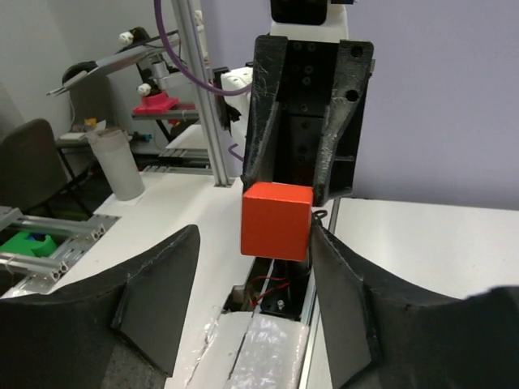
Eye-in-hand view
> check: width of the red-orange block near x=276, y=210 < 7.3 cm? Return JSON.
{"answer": true}
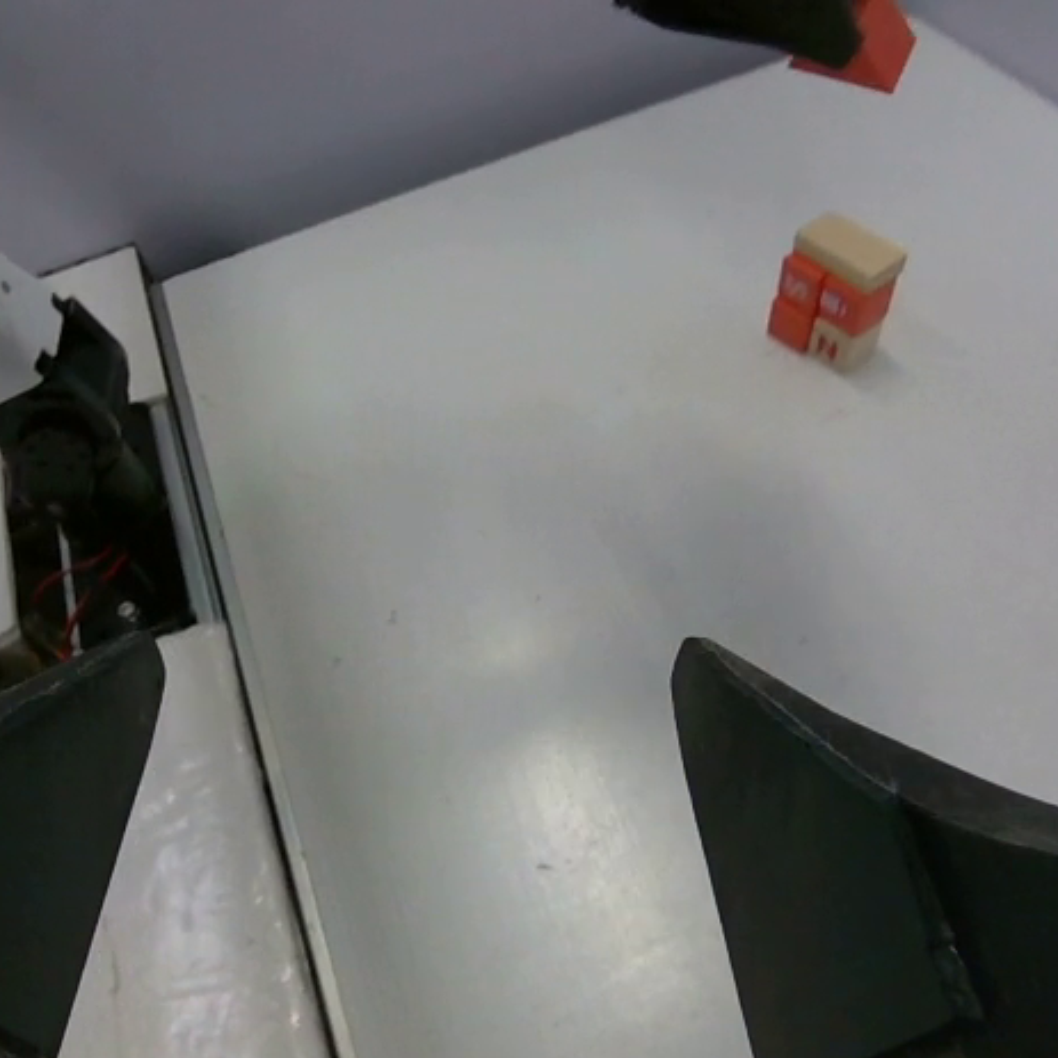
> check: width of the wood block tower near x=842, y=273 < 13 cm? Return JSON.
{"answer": true}
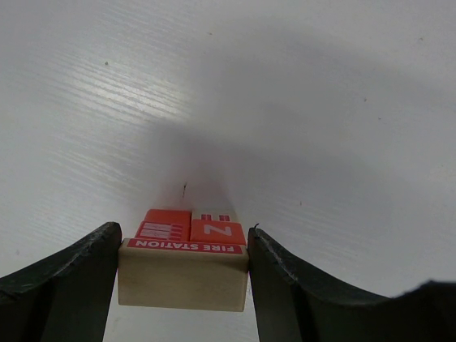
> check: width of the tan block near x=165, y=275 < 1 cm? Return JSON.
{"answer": false}
